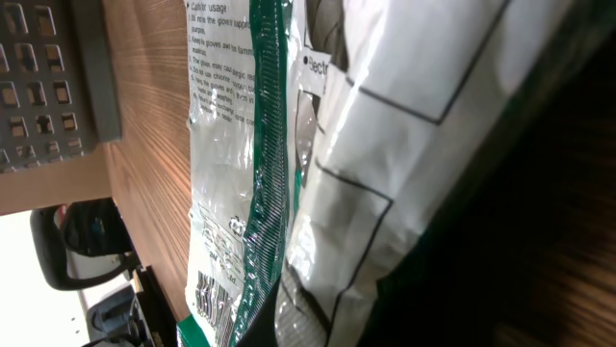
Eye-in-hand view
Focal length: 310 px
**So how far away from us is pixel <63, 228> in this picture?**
Approx. 1237 mm.

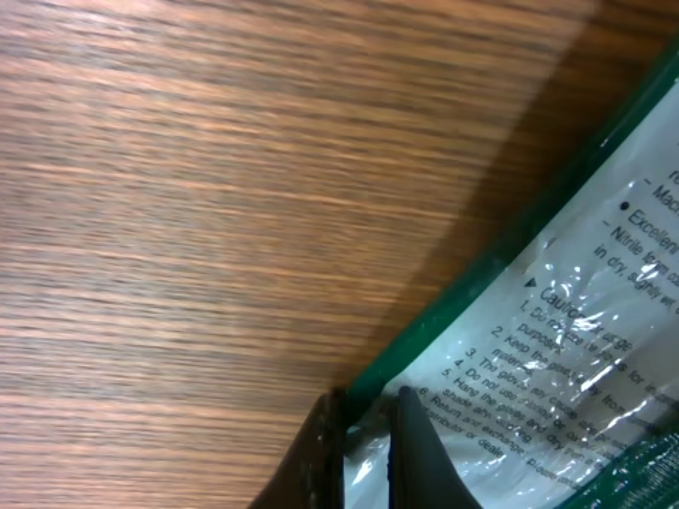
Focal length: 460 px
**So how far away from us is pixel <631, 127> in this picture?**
Approx. 74 mm.

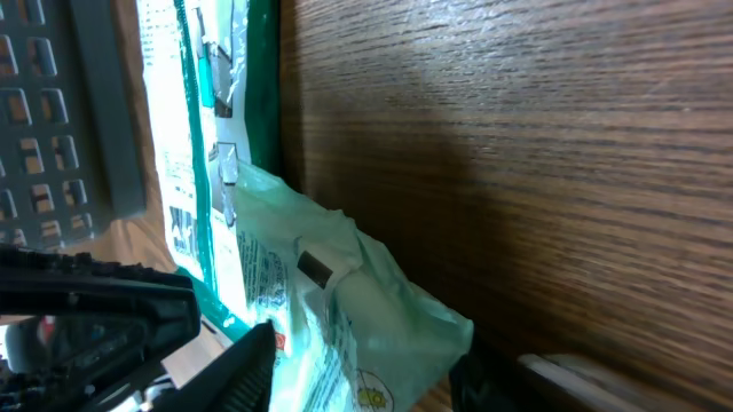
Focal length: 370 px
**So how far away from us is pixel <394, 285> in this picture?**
Approx. 87 mm.

